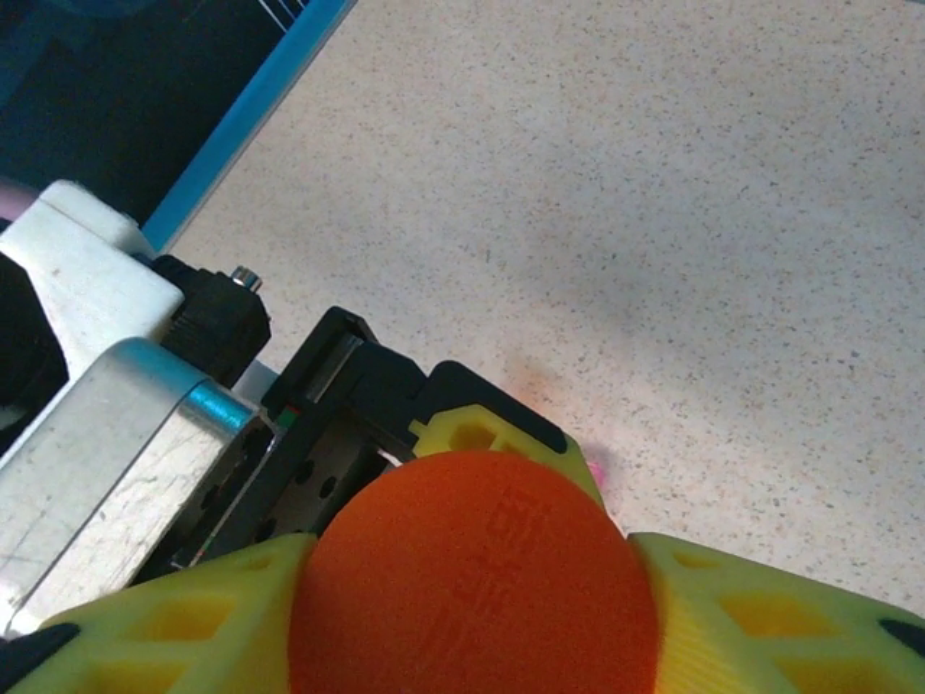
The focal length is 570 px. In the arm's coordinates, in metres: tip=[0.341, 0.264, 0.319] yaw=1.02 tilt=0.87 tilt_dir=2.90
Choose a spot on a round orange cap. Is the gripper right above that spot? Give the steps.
Round orange cap: at (470, 579)
Going straight down, the gripper lands at: (473, 563)
Error right in the picture ≈ 0.007 m
Error up in the picture ≈ -0.002 m
Picture right, in the arm's axes = (cos(yaw), sin(yaw)) = (cos(1.02), sin(1.02)) = (0.523, 0.852)
Picture up, in the arm's axes = (-sin(yaw), cos(yaw)) = (-0.852, 0.523)
Move = error right * picture right + error up * picture up = 0.007 * (0.523, 0.852) + (-0.002) * (-0.852, 0.523) = (0.005, 0.005) m
Goal = tip + move = (0.341, 0.264) + (0.005, 0.005) = (0.346, 0.269) m
Distance to move = sqrt(0.005^2 + 0.005^2) = 0.007 m
Lined up (within 0.02 m)? 0.007 < 0.02, so yes
